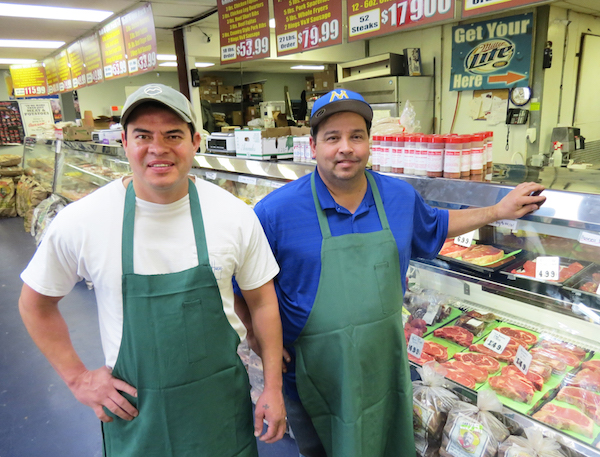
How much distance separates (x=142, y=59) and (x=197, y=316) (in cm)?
570

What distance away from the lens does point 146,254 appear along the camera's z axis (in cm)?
145

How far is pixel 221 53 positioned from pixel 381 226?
14.0ft

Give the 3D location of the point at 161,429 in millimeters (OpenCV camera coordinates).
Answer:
(-494, 717, 1504)

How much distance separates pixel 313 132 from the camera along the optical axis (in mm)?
1829

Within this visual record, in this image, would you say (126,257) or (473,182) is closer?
(126,257)

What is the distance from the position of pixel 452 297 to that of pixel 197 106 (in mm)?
6342

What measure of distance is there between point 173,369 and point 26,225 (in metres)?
8.35

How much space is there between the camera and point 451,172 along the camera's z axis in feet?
6.59

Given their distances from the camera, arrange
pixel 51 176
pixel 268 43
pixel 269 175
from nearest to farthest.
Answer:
pixel 269 175 < pixel 268 43 < pixel 51 176

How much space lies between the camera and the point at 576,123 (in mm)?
6176

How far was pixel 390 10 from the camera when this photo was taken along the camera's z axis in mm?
3266

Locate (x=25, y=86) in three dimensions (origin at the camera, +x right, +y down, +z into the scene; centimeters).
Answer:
(-700, -362, 1074)

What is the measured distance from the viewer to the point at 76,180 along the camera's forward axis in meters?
7.15

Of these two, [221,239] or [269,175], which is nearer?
[221,239]

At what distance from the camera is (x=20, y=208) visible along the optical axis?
9.51 meters

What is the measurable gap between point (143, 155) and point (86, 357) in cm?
316

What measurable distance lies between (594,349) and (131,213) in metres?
2.38

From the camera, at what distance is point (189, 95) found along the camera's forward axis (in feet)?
25.4

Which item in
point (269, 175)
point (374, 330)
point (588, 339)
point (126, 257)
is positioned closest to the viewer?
point (126, 257)

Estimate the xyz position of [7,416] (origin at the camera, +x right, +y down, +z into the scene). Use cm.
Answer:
(-219, 141, 316)

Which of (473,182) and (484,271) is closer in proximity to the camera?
(473,182)

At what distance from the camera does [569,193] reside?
63.4 inches
